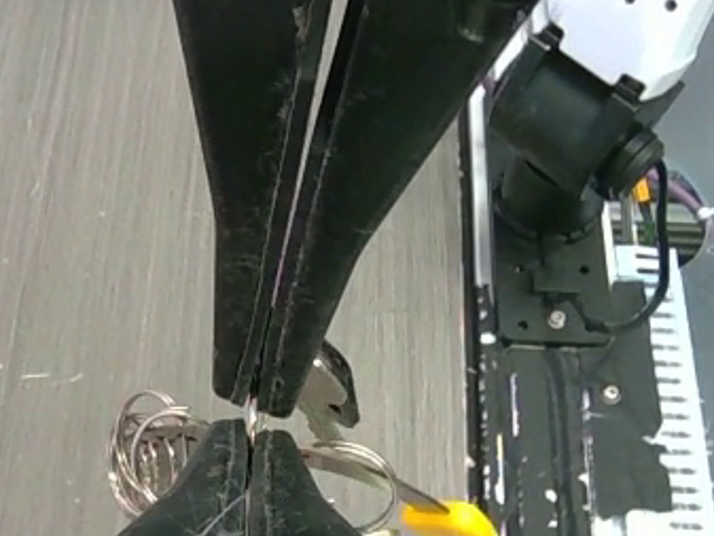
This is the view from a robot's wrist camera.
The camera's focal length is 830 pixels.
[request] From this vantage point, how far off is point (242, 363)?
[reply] about 0.127 m
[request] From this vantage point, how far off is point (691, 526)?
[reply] about 0.474 m
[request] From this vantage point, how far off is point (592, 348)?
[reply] about 0.523 m
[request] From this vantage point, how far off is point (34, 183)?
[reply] about 0.560 m
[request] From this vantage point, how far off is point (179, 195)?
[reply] about 0.561 m
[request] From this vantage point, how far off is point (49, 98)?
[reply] about 0.596 m
